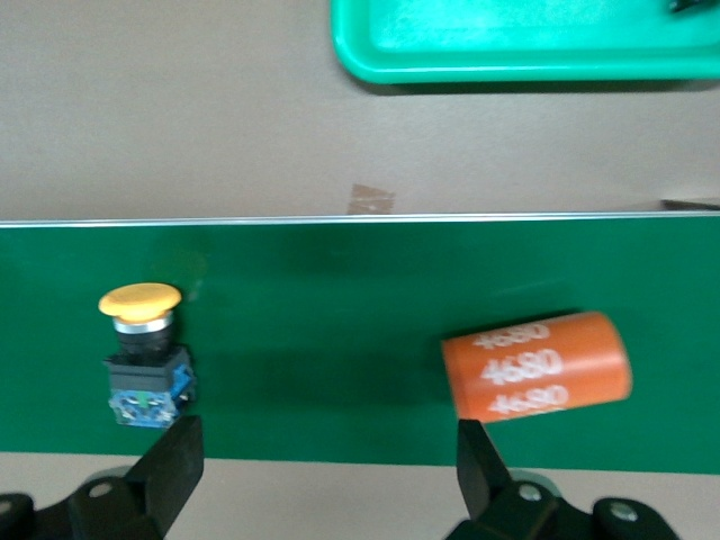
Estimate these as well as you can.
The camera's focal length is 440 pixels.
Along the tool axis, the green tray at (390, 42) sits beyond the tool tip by 12.7 centimetres.
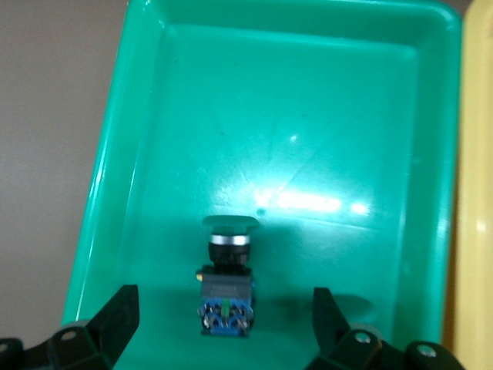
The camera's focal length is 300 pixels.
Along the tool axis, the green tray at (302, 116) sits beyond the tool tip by 8.2 centimetres.
